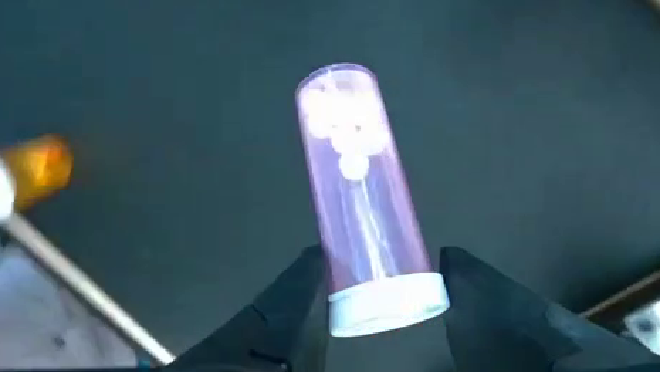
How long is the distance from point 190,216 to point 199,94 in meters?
0.110

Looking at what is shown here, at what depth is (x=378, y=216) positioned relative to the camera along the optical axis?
0.325 feet

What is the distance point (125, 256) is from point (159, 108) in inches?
6.49

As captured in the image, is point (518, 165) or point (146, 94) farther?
point (146, 94)

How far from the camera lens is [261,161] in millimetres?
358

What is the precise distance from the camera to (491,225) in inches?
12.46

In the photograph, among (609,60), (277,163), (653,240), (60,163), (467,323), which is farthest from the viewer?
(60,163)

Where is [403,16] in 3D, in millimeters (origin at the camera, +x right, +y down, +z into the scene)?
(45, -104, 282)

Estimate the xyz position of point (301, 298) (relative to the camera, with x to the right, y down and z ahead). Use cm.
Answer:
(-0.5, 1.9, 7.7)

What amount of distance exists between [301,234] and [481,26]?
0.666 ft

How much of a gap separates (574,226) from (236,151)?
249mm

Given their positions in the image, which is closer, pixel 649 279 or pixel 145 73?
pixel 649 279

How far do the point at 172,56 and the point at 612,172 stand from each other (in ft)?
1.022

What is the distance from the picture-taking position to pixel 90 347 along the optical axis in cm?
79.7

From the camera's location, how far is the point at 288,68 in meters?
0.321

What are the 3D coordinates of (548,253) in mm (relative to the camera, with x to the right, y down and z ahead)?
(151, 47, 311)

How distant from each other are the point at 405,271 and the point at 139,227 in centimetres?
38.7

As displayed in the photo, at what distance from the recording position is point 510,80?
0.276 m

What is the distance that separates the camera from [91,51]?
36.9 centimetres

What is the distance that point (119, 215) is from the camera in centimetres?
43.2

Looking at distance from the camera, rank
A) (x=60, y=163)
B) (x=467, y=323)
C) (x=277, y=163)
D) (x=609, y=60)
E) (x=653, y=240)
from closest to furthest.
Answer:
(x=467, y=323)
(x=609, y=60)
(x=653, y=240)
(x=277, y=163)
(x=60, y=163)

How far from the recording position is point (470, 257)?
0.096m

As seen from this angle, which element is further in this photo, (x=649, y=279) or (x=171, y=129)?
(x=171, y=129)
